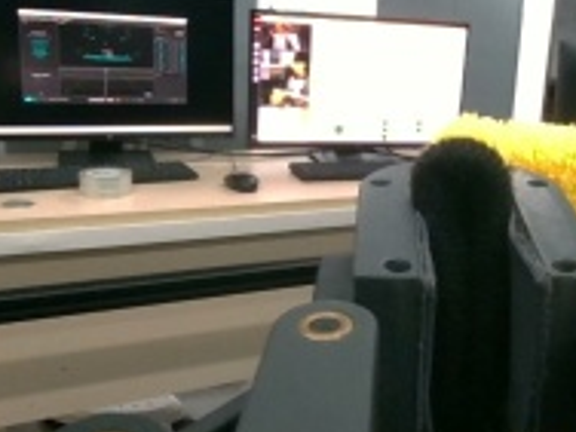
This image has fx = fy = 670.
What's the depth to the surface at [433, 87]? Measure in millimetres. 1807 millimetres
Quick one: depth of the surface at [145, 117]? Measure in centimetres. 167.6 centimetres
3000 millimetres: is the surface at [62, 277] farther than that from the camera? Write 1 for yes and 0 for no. 0
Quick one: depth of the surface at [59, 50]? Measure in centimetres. 157.3 centimetres
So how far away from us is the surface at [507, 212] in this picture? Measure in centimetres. 7.8 centimetres
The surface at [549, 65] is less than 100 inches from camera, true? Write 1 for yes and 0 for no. 0
